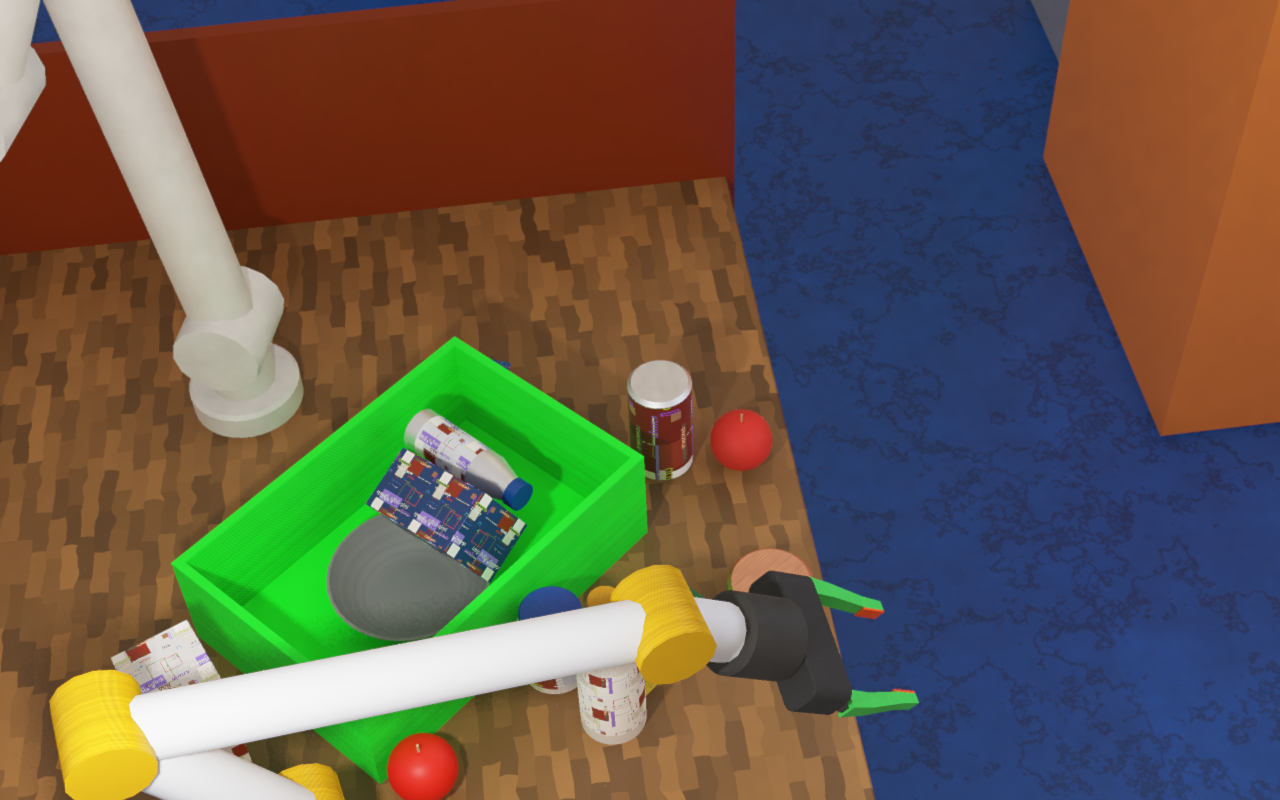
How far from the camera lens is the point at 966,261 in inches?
121.73

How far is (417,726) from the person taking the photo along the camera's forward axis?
5.555 ft

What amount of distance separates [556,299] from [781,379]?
0.882 m

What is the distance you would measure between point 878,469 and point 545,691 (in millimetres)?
1158

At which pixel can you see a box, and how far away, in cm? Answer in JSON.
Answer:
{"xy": [447, 514], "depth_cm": 173.6}

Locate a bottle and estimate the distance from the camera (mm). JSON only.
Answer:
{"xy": [466, 458], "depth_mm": 1793}

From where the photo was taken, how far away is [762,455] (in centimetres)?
189.8

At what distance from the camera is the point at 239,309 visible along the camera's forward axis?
6.194 ft

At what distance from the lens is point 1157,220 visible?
2.719m

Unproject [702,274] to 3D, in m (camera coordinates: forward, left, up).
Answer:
(2.128, -0.073, 0.146)

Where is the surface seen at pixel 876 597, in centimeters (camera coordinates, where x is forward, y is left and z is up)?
(263.5, -34.1, -28.4)

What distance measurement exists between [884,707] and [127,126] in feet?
2.850

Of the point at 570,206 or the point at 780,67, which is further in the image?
the point at 780,67

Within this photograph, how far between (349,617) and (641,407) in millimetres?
355

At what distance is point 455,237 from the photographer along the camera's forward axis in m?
2.185

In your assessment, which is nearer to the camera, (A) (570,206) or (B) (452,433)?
(B) (452,433)

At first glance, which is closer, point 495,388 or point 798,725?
point 798,725

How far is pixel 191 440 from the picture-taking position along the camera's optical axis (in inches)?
78.05

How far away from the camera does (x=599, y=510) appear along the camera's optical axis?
1770 mm
